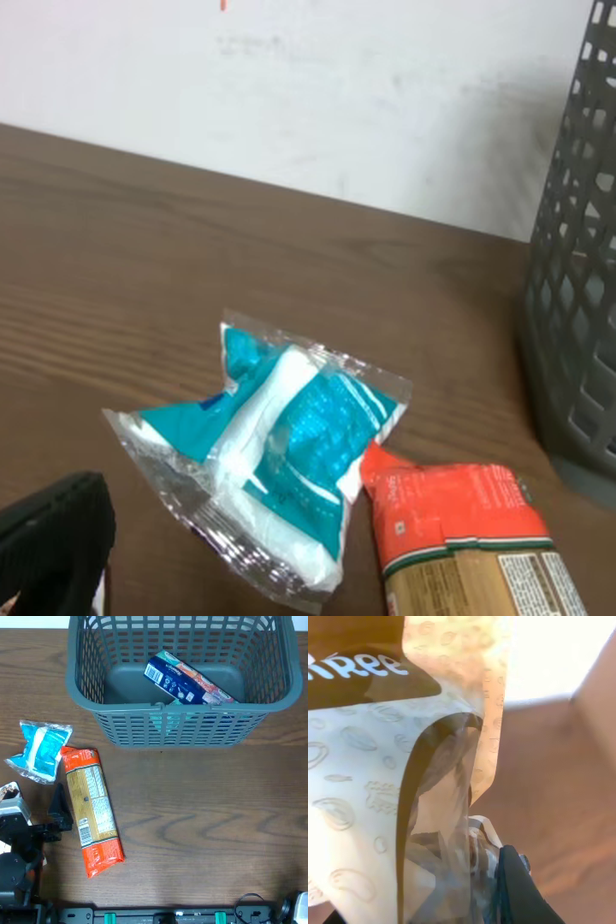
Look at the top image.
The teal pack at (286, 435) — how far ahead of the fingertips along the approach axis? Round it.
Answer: 0.13 m or so.
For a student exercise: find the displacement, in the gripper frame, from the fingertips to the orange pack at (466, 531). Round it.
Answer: Approximately 0.04 m to the right, 0.12 m down and 0.10 m forward.
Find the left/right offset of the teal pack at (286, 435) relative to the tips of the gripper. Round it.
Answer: 0.04 m to the left.
